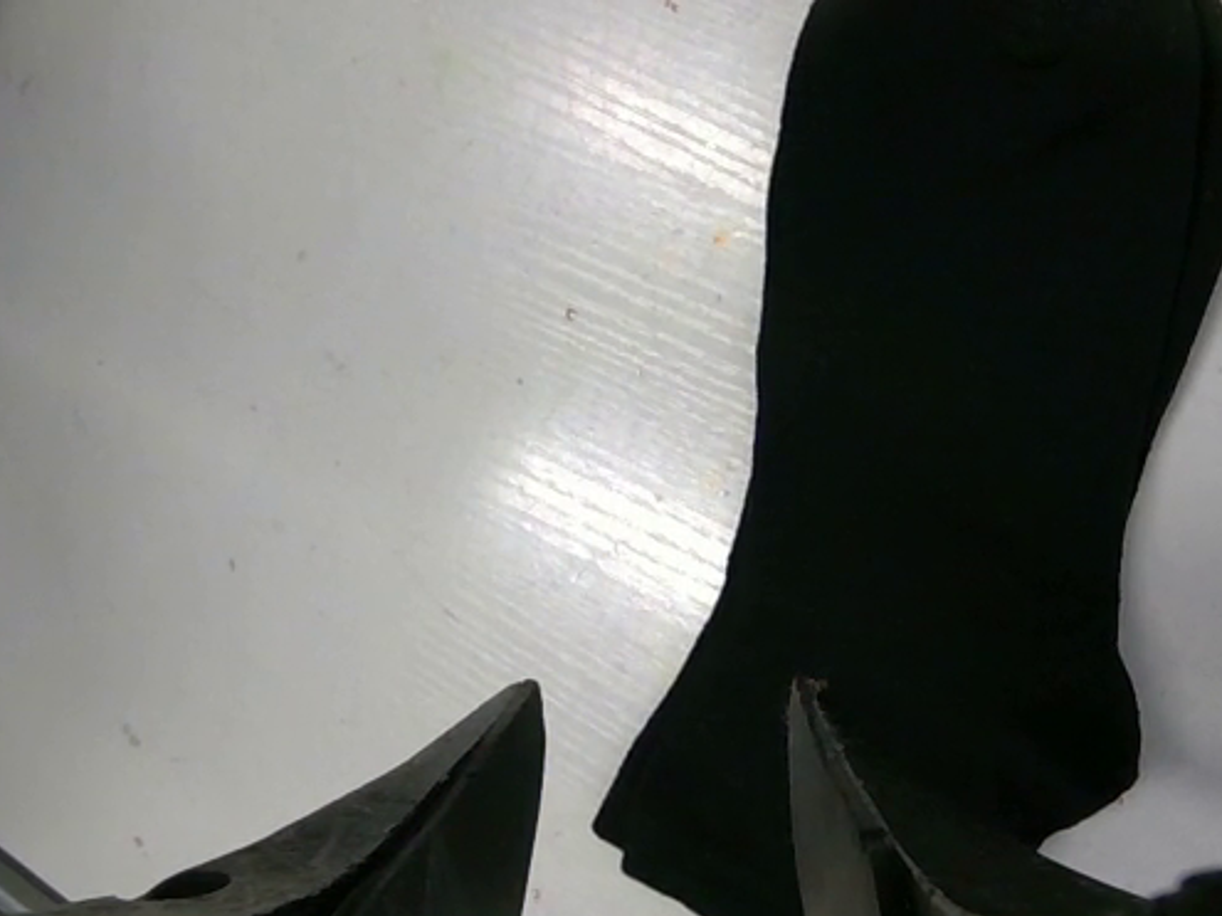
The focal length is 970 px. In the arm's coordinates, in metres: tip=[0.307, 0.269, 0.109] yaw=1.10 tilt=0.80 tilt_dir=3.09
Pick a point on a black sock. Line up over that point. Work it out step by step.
Black sock: pixel (1003, 186)
Where the gripper would land: (823, 608)
Offset right in the image ≈ 0.037 m
Offset up in the image ≈ 0.092 m
Image right, in the arm's axes = (cos(yaw), sin(yaw)) = (cos(1.10), sin(1.10)) = (0.454, 0.891)
Image up, in the arm's axes = (-sin(yaw), cos(yaw)) = (-0.891, 0.454)
Move = offset right × image right + offset up × image up = 0.037 × (0.454, 0.891) + 0.092 × (-0.891, 0.454) = (-0.065, 0.075) m
Goal = tip + move = (0.307, 0.269) + (-0.065, 0.075) = (0.242, 0.344) m
Length of the move = √((-0.065)² + 0.075²) = 0.099 m
Lined up already (within 0.02 m)? 0.099 ≥ 0.02, so no
